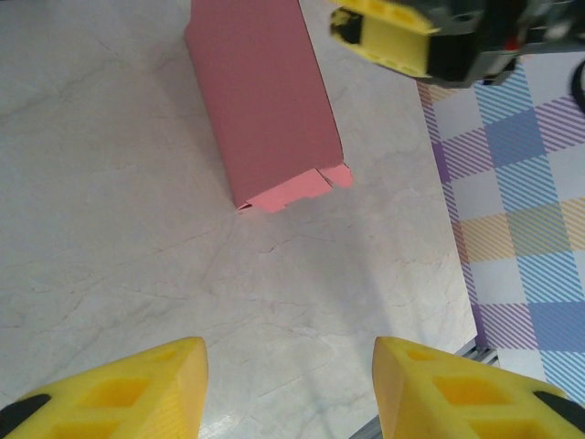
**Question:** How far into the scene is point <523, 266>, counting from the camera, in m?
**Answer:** 0.675 m

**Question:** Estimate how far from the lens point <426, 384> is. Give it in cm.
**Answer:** 6.7 cm

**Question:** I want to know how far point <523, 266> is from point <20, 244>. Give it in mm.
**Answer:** 768 mm

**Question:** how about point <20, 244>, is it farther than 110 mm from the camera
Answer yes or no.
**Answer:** Yes

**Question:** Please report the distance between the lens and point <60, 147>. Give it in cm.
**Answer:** 28.5 cm

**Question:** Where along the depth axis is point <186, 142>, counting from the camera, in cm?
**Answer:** 36.0 cm

